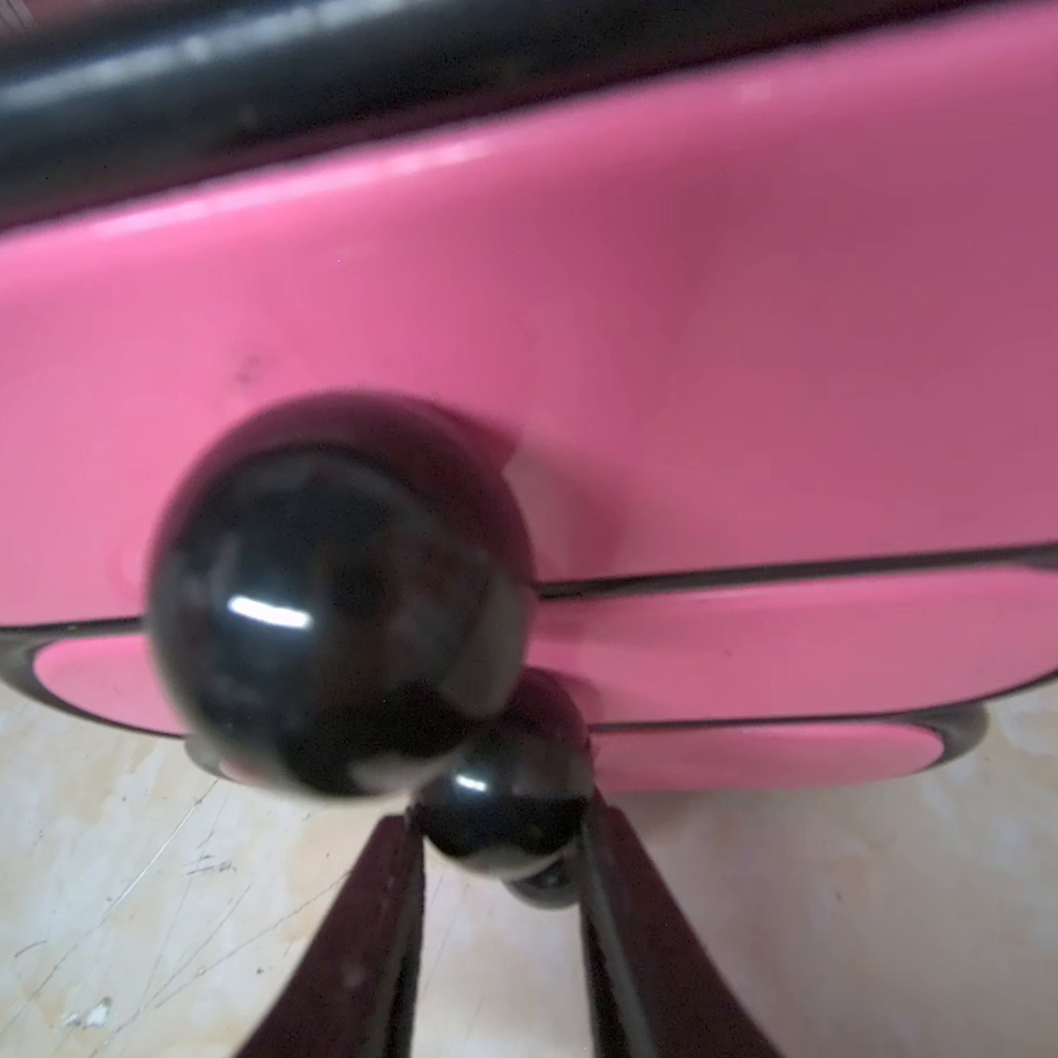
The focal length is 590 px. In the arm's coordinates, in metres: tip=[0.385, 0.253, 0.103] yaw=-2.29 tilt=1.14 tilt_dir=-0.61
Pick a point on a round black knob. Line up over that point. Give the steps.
Round black knob: at (497, 813)
Going straight down, the gripper lands at: (497, 858)
Offset right in the image ≈ 0.003 m
Offset up in the image ≈ 0.003 m
Image right, in the arm's axes = (cos(yaw), sin(yaw)) = (cos(-2.29), sin(-2.29)) = (-0.659, -0.752)
Image up, in the arm's axes = (-sin(yaw), cos(yaw)) = (0.752, -0.659)
Move = offset right * image right + offset up * image up = 0.003 * (-0.659, -0.752) + 0.003 * (0.752, -0.659) = (0.000, -0.004) m
Goal = tip + move = (0.385, 0.253) + (0.000, -0.004) = (0.385, 0.249) m
Length of the move = sqrt(0.000^2 + (-0.004)^2) = 0.004 m
Lined up before the move (within 0.02 m)? 0.004 < 0.02, so yes
